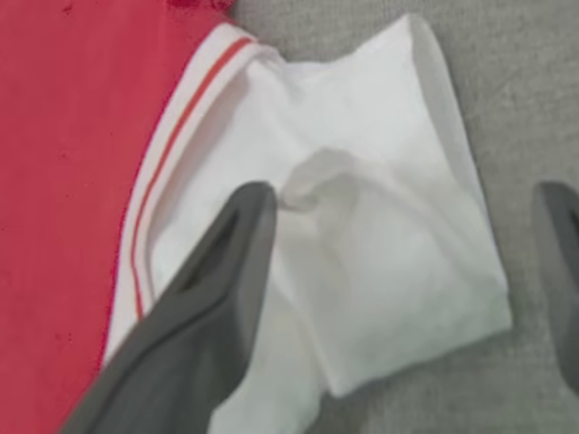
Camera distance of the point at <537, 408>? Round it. 12 cm
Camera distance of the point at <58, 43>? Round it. 23 cm
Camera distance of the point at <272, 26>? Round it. 19 cm
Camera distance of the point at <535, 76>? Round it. 13 cm
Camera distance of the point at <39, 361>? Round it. 19 cm
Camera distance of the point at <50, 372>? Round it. 18 cm
